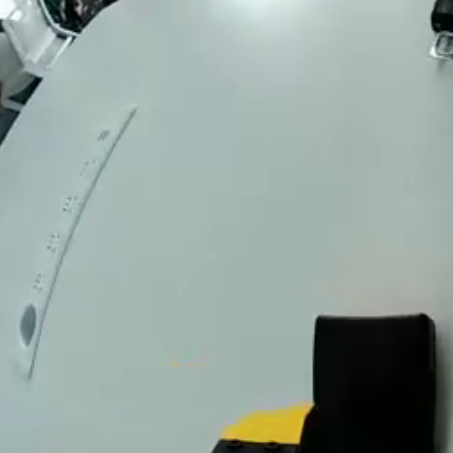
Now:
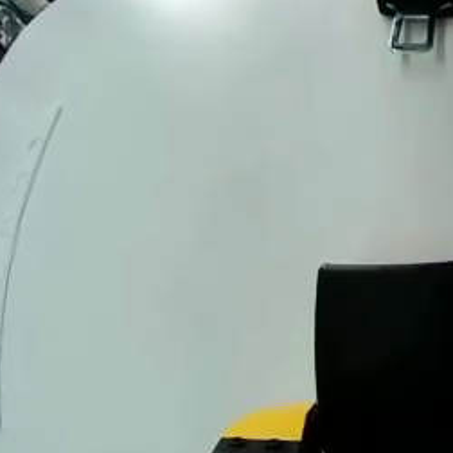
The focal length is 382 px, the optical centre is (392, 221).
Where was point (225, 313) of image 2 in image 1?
[254, 315]
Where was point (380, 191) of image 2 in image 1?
[399, 245]
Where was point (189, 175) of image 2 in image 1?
[247, 193]
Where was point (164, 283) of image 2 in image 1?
[208, 278]
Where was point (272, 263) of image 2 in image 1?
[301, 284]
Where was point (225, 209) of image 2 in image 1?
[272, 230]
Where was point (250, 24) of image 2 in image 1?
[321, 65]
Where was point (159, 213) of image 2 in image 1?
[215, 218]
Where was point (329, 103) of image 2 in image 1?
[375, 159]
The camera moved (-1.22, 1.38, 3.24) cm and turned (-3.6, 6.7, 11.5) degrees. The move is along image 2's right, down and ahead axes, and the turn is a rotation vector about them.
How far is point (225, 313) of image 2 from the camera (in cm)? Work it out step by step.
Match in image 1: (254, 315)
Lens distortion: too large to triangulate
Depth ≈ 15.0 cm
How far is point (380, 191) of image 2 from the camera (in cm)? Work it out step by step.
Match in image 1: (399, 245)
Lens distortion: small
Corrected for the turn = (399, 245) rotated by (3.6, -6.7, -11.5) degrees = (357, 224)
Disparity in y = 224 - 191 = 33 px
Pixels from centre = 224 - 221 = 3 px
Depth = (focal length * move down - pixels from centre * move ahead) / disparity = (382 * 1.38 - 3 * 3.24) / 33 = (527.16 - 9.72) / 33 = 517.44 / 33 = 15.7 cm
